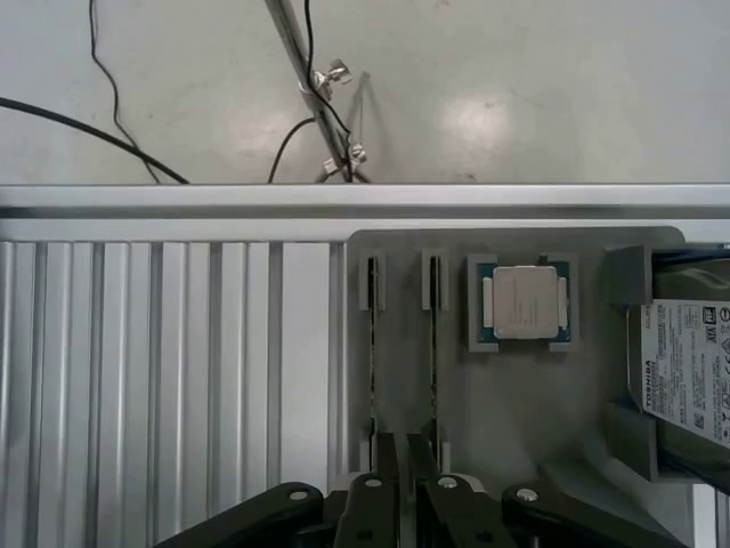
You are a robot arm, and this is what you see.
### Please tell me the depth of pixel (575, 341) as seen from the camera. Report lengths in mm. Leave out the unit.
262

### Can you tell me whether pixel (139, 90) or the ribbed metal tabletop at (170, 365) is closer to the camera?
ribbed metal tabletop at (170, 365)

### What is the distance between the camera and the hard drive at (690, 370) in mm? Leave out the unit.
208

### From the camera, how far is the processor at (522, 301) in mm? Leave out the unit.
262

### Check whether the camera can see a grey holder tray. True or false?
true

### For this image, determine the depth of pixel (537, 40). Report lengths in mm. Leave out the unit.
1160

